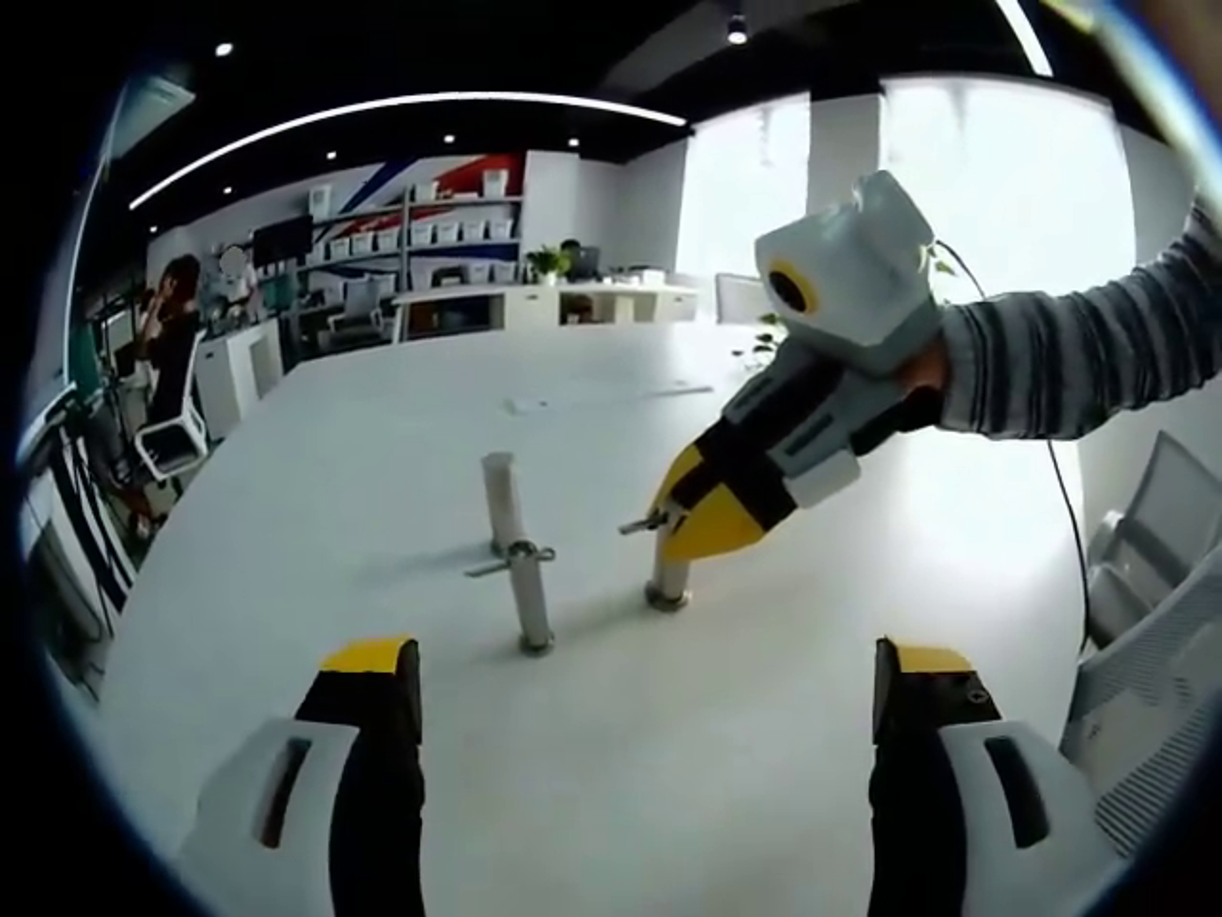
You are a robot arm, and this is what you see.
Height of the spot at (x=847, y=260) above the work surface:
0.187 m
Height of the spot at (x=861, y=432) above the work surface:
0.120 m
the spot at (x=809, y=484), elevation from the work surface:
0.094 m
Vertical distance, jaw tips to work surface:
0.066 m
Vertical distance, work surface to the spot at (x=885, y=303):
0.174 m
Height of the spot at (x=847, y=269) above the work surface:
0.184 m
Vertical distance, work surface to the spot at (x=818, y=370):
0.134 m
